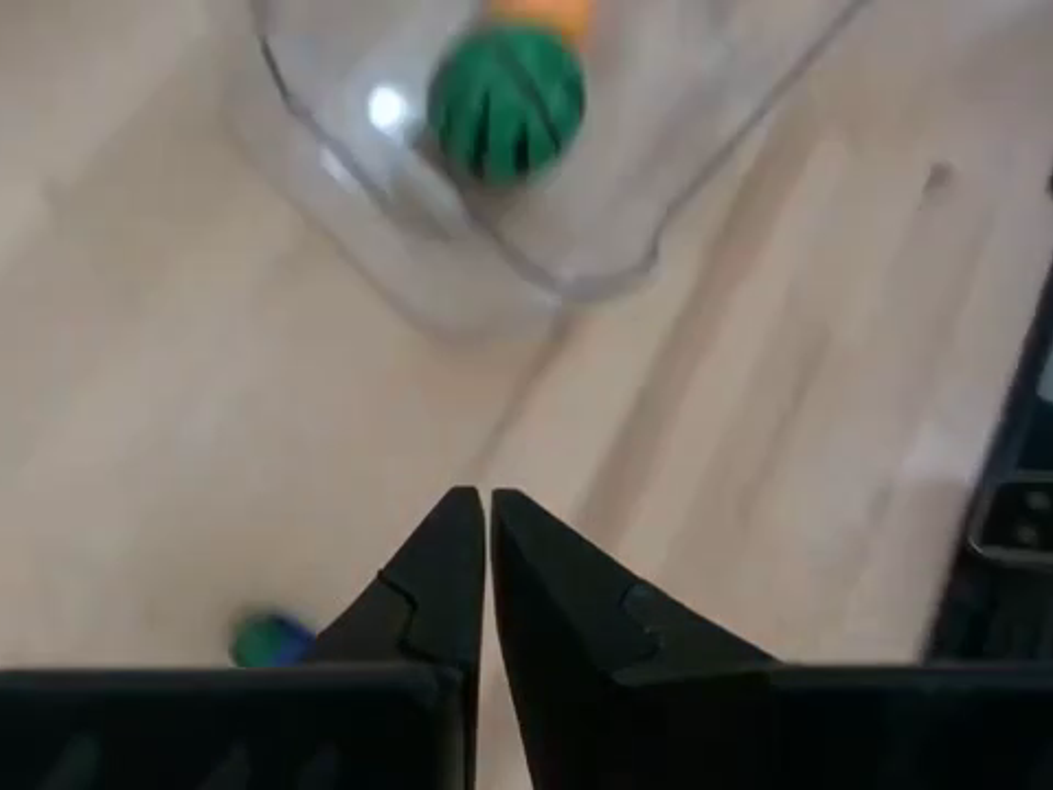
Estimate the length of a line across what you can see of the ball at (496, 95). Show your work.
Physical size ≈ 5.7 cm
Edges: (439, 67), (575, 135)
Apparent size = sqrt((575 - 439)^2 + (135 - 67)^2) = 152 px
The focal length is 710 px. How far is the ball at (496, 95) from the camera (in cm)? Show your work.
Depth = focal length * physical size / apparent size = 710 * 5.7 / 152 = 26.6 cm
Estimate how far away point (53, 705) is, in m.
0.035
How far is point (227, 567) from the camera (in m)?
0.257
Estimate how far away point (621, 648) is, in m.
0.061
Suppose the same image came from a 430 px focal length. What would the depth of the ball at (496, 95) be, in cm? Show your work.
Depth = focal length * physical size / apparent size = 430 * 5.7 / 152 = 16.1 cm
